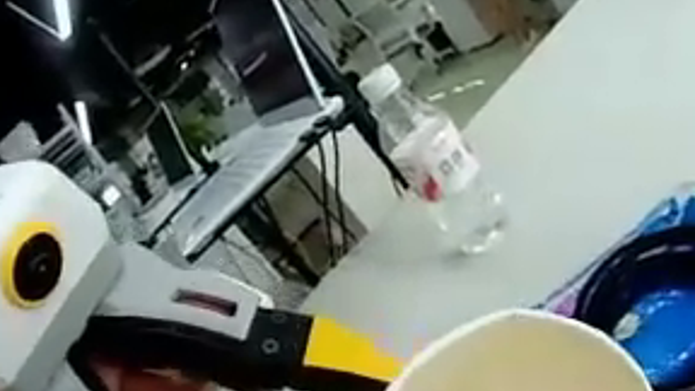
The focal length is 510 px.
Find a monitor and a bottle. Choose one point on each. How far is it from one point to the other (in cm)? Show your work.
Monitor: pixel (264, 51), depth: about 70.1 cm
Bottle: pixel (423, 141), depth: about 39.5 cm
Offset in the image plane: about 24.4 cm
Depth offset = 70.1 - 39.5 = 30.6 cm
Distance = sqrt(offset in the image plane^2 + depth offset^2) = sqrt(24.4^2 + 30.6^2) = 39.1 cm
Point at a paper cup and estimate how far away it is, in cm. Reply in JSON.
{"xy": [541, 382], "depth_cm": 12.0}
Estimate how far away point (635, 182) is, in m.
0.365
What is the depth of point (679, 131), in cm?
37.0
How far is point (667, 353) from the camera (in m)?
0.212
